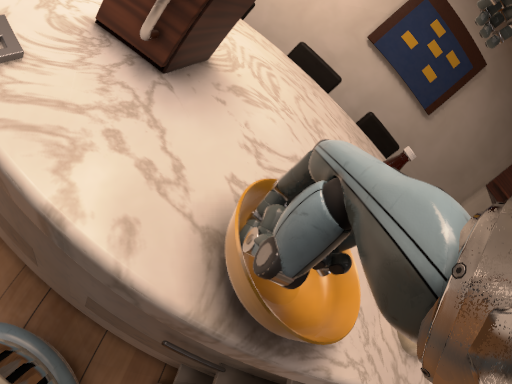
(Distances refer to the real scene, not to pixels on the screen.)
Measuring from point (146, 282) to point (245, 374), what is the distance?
0.600 m

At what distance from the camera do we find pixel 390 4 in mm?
1320

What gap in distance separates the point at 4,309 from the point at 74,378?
1.307 ft

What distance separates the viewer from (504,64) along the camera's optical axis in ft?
3.945

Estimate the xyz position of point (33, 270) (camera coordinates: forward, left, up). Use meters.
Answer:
(0.636, 0.840, -0.296)

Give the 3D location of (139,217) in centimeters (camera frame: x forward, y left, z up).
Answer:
(19.1, 9.7, -2.1)

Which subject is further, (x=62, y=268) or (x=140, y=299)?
(x=62, y=268)

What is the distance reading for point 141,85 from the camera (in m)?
0.287

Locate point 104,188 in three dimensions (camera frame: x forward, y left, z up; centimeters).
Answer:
(18.1, 12.7, 0.3)

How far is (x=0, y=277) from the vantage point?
1.761 feet

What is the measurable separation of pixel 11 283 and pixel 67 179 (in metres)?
0.940

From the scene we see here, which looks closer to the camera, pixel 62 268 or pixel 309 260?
pixel 309 260

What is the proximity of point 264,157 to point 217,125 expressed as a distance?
0.089 metres

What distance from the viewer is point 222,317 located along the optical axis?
0.187m

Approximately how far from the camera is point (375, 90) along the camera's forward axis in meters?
1.768

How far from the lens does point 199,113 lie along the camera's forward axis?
338 millimetres

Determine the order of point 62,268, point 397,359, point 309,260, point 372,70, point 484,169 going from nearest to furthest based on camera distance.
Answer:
point 309,260 < point 397,359 < point 62,268 < point 372,70 < point 484,169

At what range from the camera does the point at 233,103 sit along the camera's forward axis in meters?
0.428

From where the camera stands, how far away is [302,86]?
3.138 feet

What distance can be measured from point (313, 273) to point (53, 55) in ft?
1.388

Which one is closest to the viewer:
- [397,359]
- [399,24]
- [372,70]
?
[397,359]

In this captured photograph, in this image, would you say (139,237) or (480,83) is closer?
(139,237)

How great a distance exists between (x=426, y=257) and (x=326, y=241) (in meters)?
0.057
